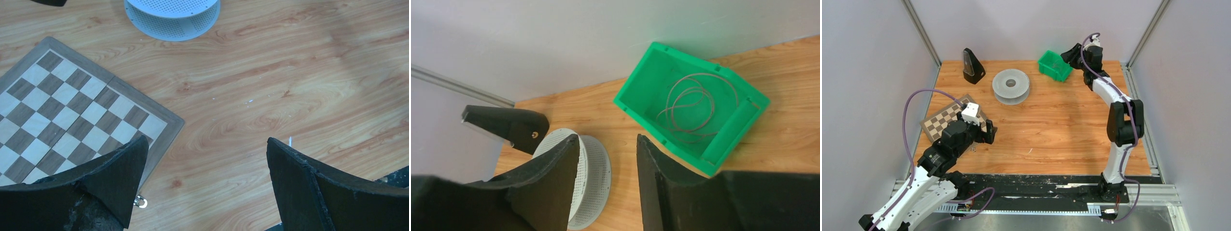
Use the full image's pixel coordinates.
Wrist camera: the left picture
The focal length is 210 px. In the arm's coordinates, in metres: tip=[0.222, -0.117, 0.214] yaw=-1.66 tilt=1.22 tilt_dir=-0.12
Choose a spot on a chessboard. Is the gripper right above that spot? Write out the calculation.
Chessboard: pixel (72, 111)
Where the gripper would land: (196, 167)
Offset right in the picture ~ -0.198 m
Offset up in the picture ~ 0.081 m
Picture right, in the arm's axes = (cos(yaw), sin(yaw)) = (cos(-1.66), sin(-1.66)) = (-0.089, -0.996)
Picture up, in the arm's axes = (-sin(yaw), cos(yaw)) = (0.996, -0.089)
Move = offset right * picture right + offset up * picture up = -0.198 * (-0.089, -0.996) + 0.081 * (0.996, -0.089) = (0.098, 0.190) m
Goal = tip + move = (0.222, -0.117) + (0.098, 0.190) = (0.320, 0.073) m
Length of the move = sqrt(0.098**2 + 0.190**2) = 0.214 m
Lined up (within 0.02 m)? 0.214 >= 0.02, so no
